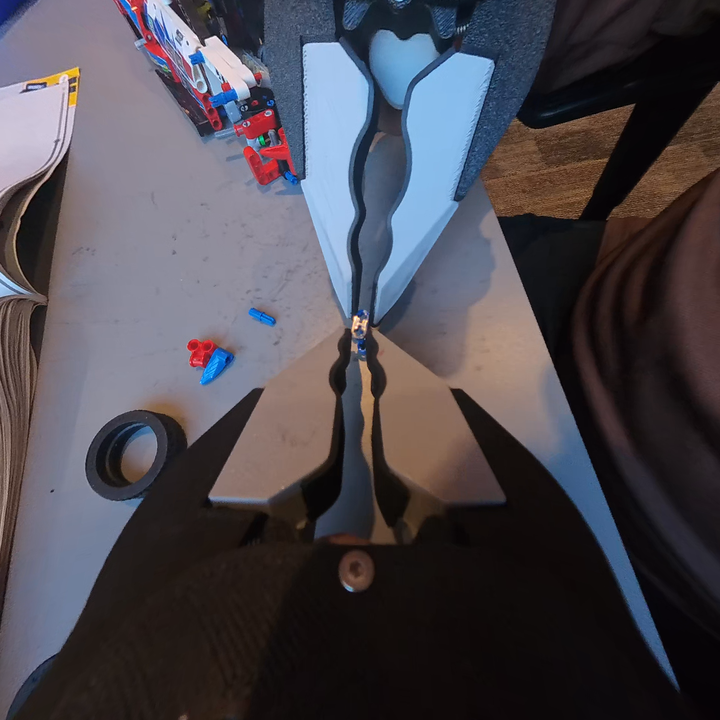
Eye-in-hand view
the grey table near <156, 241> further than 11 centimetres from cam Yep
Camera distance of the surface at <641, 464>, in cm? It's roughly 17.2 centimetres from the lens.
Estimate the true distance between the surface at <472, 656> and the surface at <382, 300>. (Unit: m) Roughly 0.122 metres.
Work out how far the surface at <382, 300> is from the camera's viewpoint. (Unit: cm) Estimated at 14.1 centimetres.
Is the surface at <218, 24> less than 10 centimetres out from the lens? Nope
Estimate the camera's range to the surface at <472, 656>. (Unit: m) 0.041 metres from the camera.
